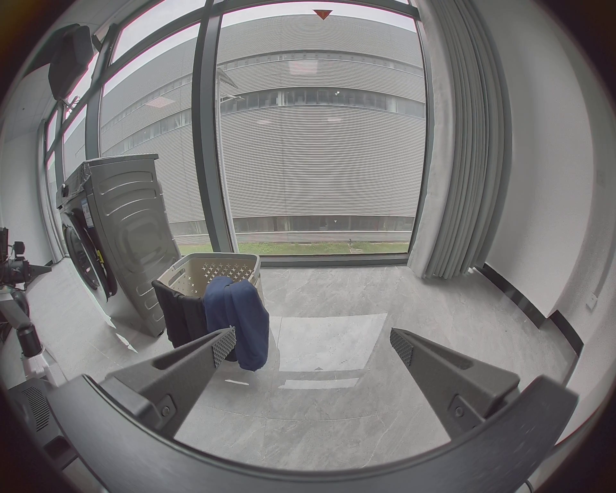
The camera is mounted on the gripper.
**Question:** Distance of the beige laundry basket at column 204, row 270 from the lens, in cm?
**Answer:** Roughly 70.1 centimeters

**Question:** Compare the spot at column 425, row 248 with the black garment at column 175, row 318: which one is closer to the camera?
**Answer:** The black garment at column 175, row 318

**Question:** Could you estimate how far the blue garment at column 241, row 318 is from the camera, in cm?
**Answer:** Roughly 42.2 centimeters

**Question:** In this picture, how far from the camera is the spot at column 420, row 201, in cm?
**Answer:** Roughly 107.3 centimeters

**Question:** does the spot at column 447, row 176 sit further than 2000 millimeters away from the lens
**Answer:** No

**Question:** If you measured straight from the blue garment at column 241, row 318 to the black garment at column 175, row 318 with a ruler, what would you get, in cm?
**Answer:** Roughly 28.7 centimeters

